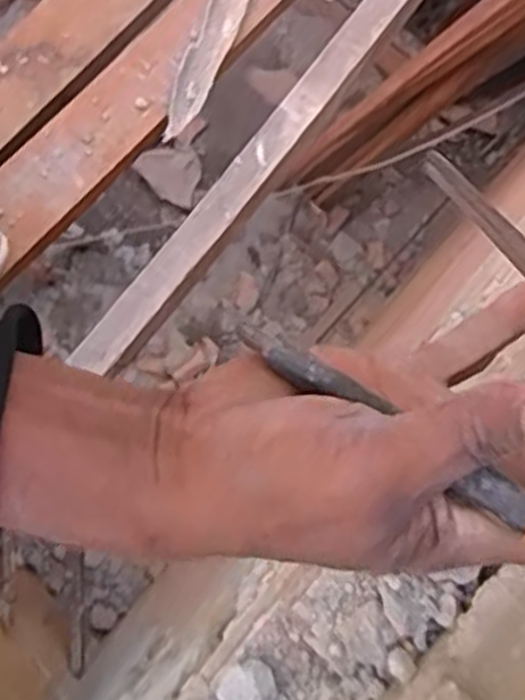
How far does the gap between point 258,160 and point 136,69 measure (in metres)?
0.266

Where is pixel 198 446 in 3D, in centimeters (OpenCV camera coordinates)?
(-2.1, 3.1, 27.7)

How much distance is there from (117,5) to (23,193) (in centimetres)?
32.6

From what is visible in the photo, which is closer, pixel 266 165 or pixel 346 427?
pixel 346 427

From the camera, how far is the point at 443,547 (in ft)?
0.874

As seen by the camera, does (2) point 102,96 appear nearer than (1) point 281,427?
No

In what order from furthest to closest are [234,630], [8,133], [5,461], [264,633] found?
[8,133], [234,630], [264,633], [5,461]

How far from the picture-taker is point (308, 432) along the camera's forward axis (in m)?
0.252

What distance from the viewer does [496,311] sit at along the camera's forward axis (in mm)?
334

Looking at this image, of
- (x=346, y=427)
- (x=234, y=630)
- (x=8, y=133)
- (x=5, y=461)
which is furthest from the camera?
(x=8, y=133)

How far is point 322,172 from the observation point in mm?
2927

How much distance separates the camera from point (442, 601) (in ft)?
2.597

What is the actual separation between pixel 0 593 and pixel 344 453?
228.2cm

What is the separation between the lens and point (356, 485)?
0.805 ft

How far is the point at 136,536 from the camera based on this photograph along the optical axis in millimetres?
279

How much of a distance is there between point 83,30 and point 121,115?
0.489ft

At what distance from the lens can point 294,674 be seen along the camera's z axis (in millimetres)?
869

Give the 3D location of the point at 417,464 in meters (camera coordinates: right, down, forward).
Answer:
(0.043, 0.032, 0.247)

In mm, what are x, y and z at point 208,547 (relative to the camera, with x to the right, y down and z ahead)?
(-17, 62, 274)

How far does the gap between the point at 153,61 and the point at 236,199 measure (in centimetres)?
28.6

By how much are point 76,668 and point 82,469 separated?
2362mm

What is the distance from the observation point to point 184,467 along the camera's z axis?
27.6 cm

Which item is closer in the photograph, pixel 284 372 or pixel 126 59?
pixel 284 372
